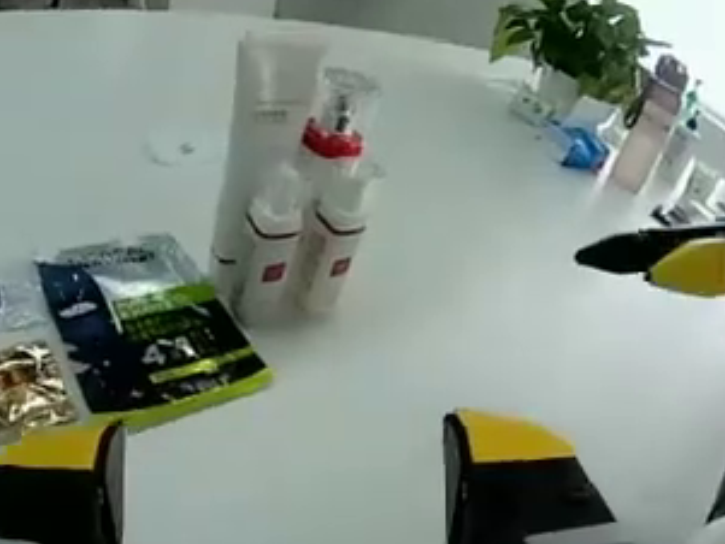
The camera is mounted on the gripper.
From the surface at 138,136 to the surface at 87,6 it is 290.2 centimetres.
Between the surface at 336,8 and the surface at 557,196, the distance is 286.7 centimetres.
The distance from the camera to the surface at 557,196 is 72.8 centimetres.
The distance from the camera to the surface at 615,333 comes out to 49.2 centimetres.
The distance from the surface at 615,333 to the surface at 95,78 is 69.6 centimetres.
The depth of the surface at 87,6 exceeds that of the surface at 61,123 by 205.6 centimetres.
